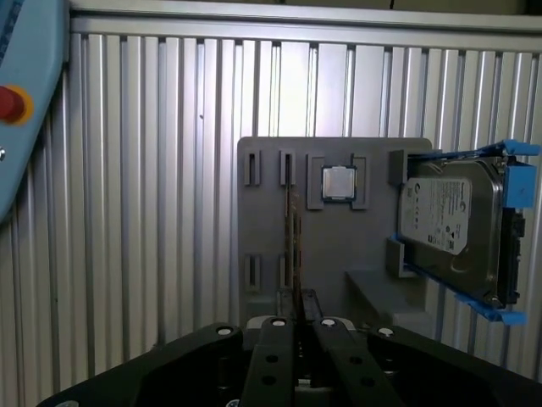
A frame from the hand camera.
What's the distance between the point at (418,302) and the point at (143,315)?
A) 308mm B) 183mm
A
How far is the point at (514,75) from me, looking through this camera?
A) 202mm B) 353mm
B
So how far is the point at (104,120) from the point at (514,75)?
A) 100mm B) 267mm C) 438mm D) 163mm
C
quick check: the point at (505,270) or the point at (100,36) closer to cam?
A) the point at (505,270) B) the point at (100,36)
A
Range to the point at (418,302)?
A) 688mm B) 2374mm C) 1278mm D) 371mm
D
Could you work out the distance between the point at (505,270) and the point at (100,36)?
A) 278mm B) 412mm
B
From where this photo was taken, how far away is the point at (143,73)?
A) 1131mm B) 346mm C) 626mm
B
